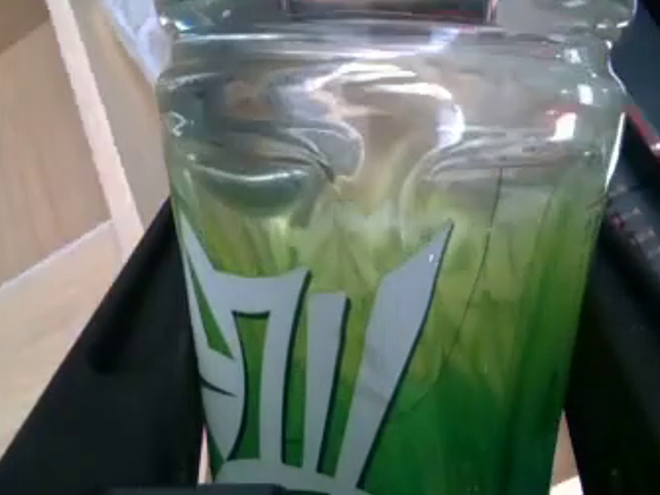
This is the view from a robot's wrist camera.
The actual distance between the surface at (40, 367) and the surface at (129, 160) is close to 13.5cm.
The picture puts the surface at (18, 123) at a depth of 121.6cm.
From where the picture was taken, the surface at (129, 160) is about 40.9cm away.
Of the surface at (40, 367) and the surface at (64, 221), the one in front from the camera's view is the surface at (40, 367).
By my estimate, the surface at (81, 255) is 39.3cm from the camera.
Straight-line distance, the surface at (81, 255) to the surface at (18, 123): 96.3cm.
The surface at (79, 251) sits 39.4cm from the camera.
